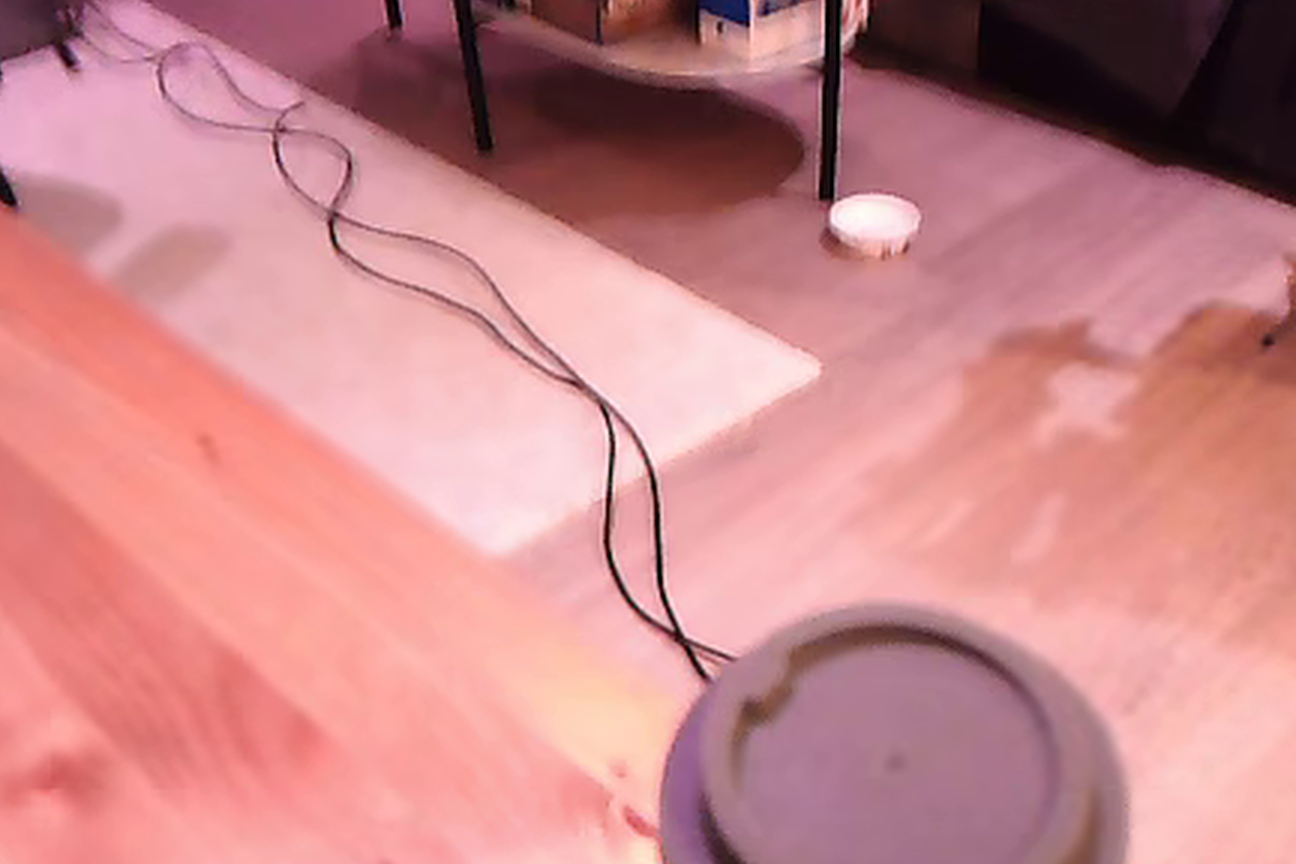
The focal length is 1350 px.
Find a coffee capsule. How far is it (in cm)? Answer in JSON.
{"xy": [895, 814], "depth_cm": 9.8}
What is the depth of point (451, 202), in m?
2.15
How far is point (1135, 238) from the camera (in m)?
2.17
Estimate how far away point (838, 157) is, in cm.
221.9
